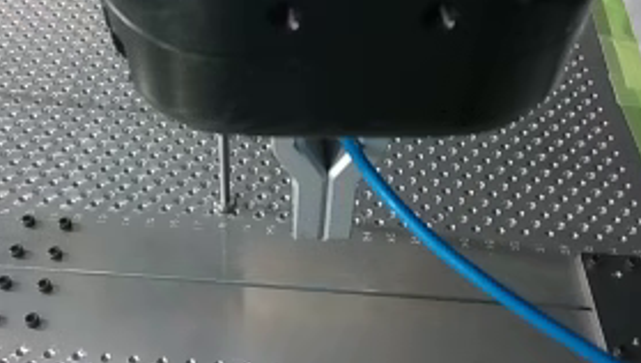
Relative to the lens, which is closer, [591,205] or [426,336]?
[426,336]

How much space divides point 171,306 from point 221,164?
0.117 m

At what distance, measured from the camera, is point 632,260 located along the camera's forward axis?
1.906ft

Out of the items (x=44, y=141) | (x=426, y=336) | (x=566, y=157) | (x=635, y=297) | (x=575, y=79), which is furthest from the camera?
(x=575, y=79)

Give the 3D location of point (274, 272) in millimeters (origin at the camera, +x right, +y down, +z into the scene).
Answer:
(-36, 71, 547)

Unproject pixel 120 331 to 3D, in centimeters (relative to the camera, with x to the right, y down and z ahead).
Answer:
(-14.5, 10.9, 49.9)

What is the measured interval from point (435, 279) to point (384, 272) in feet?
0.129

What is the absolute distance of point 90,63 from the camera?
0.697 metres

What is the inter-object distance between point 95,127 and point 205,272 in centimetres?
19.6

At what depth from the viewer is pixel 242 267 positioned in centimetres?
54.8

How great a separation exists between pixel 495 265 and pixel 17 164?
415mm

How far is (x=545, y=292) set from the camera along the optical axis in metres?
0.559

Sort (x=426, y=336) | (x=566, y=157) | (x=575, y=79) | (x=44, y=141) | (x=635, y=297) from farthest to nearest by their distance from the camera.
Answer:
(x=575, y=79), (x=566, y=157), (x=44, y=141), (x=635, y=297), (x=426, y=336)

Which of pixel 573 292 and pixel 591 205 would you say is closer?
pixel 573 292

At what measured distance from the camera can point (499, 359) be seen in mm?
515

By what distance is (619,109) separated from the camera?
71.5 centimetres

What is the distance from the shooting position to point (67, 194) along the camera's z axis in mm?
581

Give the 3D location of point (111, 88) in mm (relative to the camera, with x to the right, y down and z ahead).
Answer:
(-206, -92, 675)

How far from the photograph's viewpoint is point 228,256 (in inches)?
21.78

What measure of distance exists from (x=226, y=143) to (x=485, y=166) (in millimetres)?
246

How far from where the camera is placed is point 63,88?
0.669 meters

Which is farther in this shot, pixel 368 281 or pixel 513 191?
pixel 513 191

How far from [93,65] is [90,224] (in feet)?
0.680
